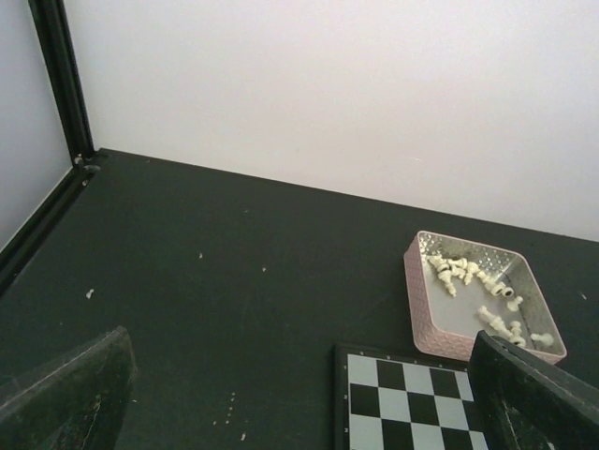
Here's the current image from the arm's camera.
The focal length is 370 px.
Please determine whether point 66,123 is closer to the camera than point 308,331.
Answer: No
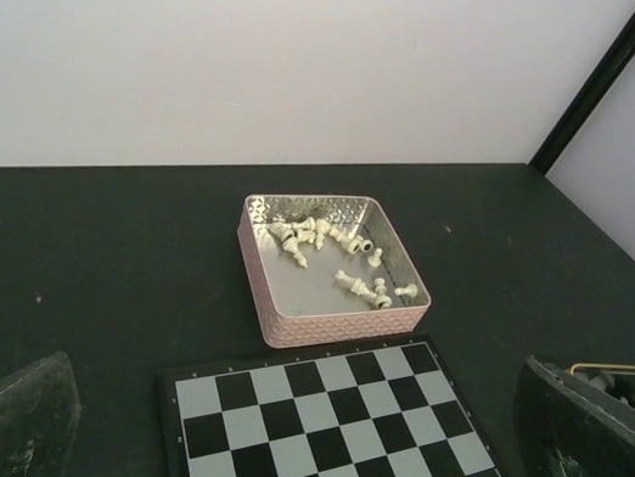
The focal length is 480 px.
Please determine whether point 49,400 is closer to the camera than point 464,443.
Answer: Yes
